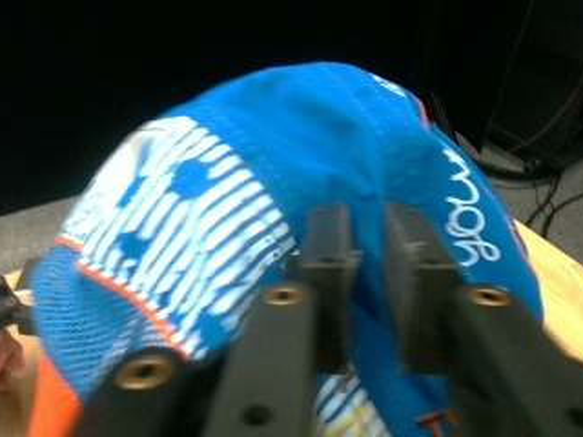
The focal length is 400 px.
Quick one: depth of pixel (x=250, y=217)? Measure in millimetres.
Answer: 128 millimetres
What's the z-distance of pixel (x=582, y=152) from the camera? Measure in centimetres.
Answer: 149.6 centimetres
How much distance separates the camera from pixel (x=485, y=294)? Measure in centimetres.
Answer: 6.8 centimetres
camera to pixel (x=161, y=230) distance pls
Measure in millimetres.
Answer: 122 millimetres
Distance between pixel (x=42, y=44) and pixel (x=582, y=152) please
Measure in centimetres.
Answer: 183.3 centimetres
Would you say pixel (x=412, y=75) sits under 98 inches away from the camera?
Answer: Yes
